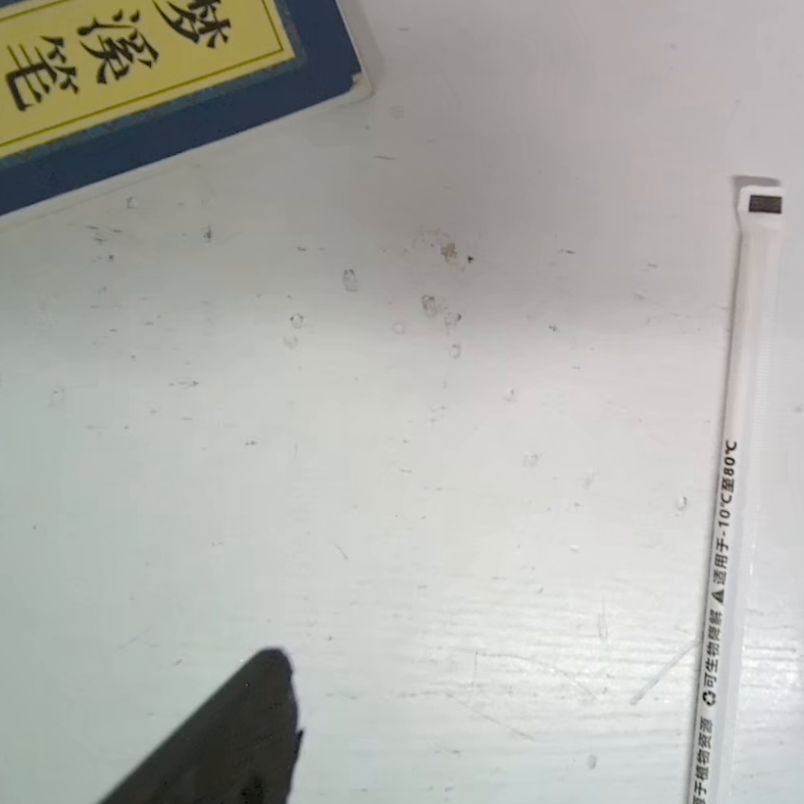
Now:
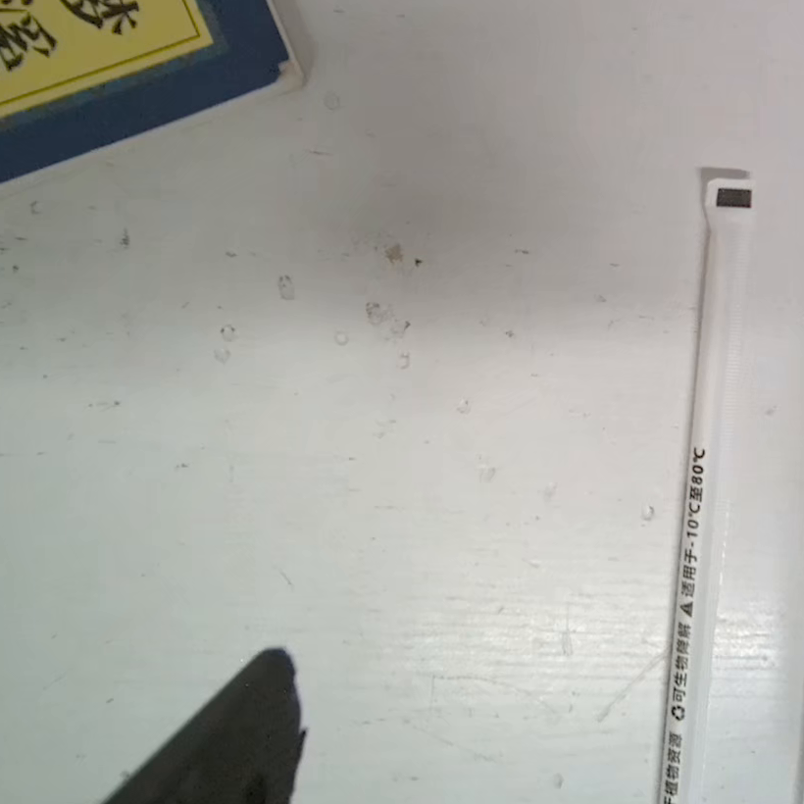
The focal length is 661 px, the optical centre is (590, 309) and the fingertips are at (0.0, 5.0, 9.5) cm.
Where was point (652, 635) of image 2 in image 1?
[685, 622]
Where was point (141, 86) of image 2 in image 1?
[230, 95]
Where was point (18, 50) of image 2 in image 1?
[125, 61]
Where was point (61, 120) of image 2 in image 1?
[159, 123]
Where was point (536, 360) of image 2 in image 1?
[578, 354]
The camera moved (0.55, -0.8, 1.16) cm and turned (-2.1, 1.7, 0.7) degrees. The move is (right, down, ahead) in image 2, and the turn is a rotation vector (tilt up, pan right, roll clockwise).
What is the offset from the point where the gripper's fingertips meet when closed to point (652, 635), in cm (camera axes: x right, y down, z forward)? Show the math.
Match in image 1: (685, 622)
Lens distortion: small
Corrected for the turn = (685, 622) rotated by (2.1, -1.7, -0.7) degrees = (667, 591)
Disparity in y = 591 - 635 = -44 px
Pixels from centre = 591 - 309 = 282 px
Depth = (focal length * move down - pixels from centre * move ahead) / disparity = (661 * (-0.8) - 282 * 1.16) / (-44) = (-528.8 - 327.12) / (-44) = -855.92 / (-44) = 19.5 cm
Right of the camera: about 1.9 cm
Down from the camera: about 9.0 cm
Offset = (right, down, depth) - fingertips = (1.9, 9.0, 19.5) - (0.0, 5.0, 9.5) = (1.9, 4.0, 10.0) cm
Between the fingers? no
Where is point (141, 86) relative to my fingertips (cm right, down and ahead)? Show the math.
Match in image 1: (230, 95)
Lens distortion: small
Corrected for the turn = (230, 95) rotated by (2.1, -1.7, -0.7) degrees = (196, 69)
Disparity in x = 196 - 141 = 55 px
Pixels from centre = 196 - 590 = -394 px
Depth = (focal length * move right - pixels from centre * move ahead) / disparity = (661 * 0.55 - (-394) * 1.16) / 55 = (363.55 - (-457.04)) / 55 = 820.59 / 55 = 14.9 cm
Right of the camera: about -10.1 cm
Down from the camera: about -4.7 cm
Offset = (right, down, depth) - fingertips = (-10.1, -4.7, 14.9) - (0.0, 5.0, 9.5) = (-10.1, -9.7, 5.4) cm
Between the fingers? no
